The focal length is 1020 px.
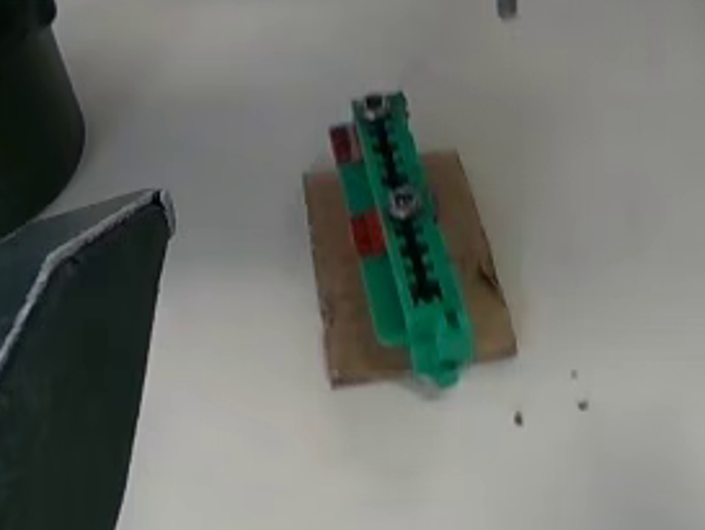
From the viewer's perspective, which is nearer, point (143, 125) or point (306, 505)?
point (306, 505)

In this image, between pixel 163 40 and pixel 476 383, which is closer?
pixel 476 383

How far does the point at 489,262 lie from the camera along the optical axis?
0.159 metres

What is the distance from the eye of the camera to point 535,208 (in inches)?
6.58

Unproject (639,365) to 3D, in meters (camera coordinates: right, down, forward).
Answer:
(0.042, 0.015, 0.148)

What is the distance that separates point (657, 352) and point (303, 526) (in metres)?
0.057

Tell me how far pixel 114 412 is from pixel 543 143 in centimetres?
10.9

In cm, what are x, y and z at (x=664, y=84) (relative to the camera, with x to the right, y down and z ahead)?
(5.8, -3.3, 18.2)

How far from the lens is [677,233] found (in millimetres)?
162

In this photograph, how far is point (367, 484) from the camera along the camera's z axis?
0.463 feet

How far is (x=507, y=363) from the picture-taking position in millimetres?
150

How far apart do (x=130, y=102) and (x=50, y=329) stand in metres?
0.121

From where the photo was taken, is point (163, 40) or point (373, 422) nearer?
point (373, 422)

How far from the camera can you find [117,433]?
8.7 centimetres

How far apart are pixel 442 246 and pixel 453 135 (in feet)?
0.122

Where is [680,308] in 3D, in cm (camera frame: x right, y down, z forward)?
(5.0, 0.7, 15.3)

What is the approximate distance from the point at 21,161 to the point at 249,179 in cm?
3.6

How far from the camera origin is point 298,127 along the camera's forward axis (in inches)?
7.15

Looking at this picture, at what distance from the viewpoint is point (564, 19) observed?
19.4 centimetres

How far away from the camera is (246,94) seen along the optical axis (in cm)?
18.7
